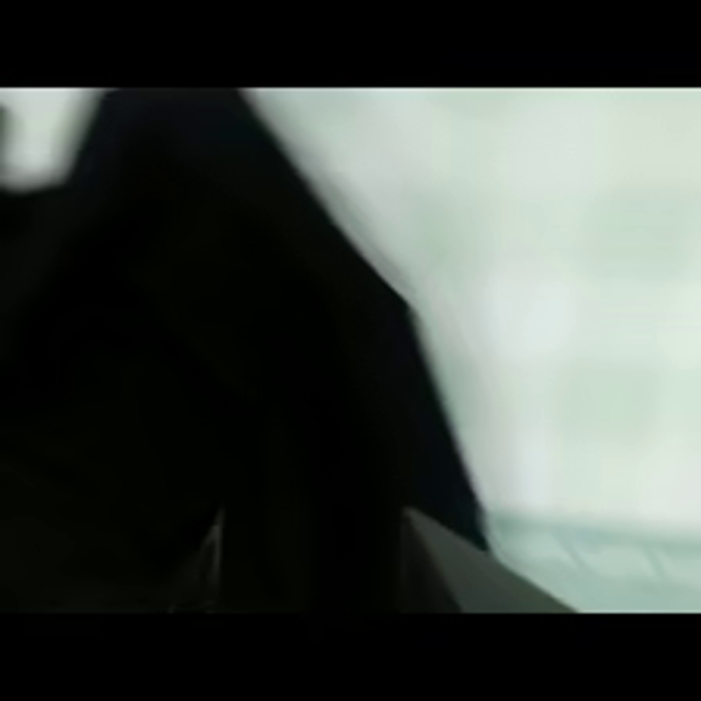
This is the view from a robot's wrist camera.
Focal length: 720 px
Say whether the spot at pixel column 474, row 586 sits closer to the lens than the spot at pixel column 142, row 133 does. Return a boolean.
true
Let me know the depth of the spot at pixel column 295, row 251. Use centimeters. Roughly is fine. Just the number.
34
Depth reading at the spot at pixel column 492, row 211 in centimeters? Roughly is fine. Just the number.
32
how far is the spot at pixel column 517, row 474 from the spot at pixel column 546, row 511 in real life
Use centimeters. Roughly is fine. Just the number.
2
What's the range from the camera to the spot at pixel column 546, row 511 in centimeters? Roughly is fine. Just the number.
34
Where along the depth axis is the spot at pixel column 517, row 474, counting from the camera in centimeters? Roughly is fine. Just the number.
34
